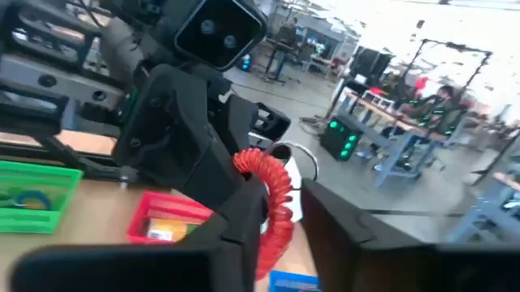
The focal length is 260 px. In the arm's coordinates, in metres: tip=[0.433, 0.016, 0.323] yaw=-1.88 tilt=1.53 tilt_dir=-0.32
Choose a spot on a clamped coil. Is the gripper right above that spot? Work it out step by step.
Clamped coil: pixel (272, 202)
Going straight down, the gripper lands at: (284, 188)
Gap right in the picture ≈ -0.004 m
Gap up in the picture ≈ -0.004 m
Picture right, in the arm's axes = (cos(yaw), sin(yaw)) = (cos(-1.88), sin(-1.88)) = (-0.304, -0.953)
Picture up, in the arm's axes = (-sin(yaw), cos(yaw)) = (0.953, -0.304)
Move = gap right × picture right + gap up × picture up = -0.004 × (-0.304, -0.953) + (-0.004) × (0.953, -0.304) = (-0.003, 0.005) m
Goal = tip + move = (0.433, 0.016) + (-0.003, 0.005) = (0.430, 0.021) m
Distance to move = √((-0.003)² + 0.005²) = 0.006 m
Lined up (within 0.02 m)? 0.006 < 0.02, so yes
